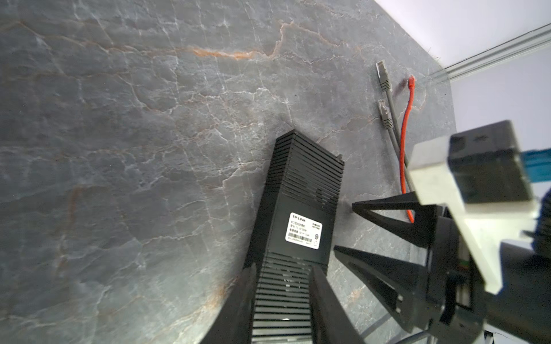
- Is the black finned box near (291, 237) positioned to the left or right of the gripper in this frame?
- right
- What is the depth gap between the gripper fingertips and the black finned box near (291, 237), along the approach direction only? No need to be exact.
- 2 inches
